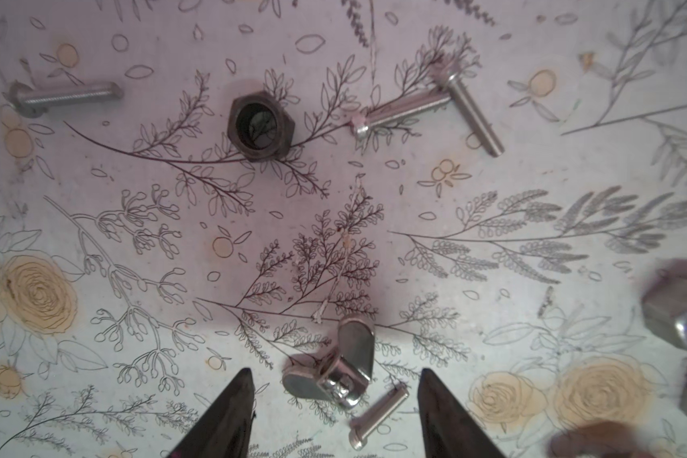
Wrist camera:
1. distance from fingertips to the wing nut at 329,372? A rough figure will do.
Something like 0.03 m.
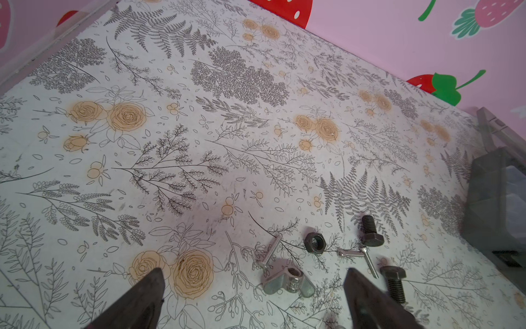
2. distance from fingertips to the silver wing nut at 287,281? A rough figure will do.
Something like 0.10 m.
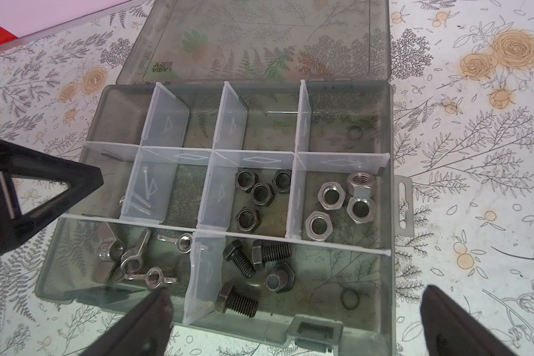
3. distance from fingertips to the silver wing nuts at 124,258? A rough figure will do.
Something like 0.23 m.
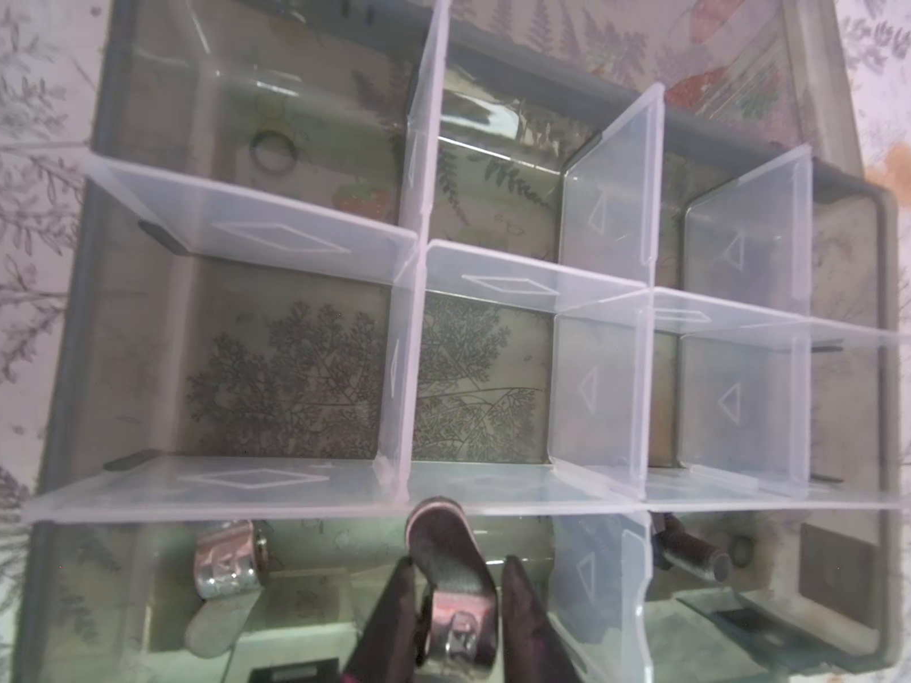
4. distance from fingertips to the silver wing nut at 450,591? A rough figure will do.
Something like 0.01 m.
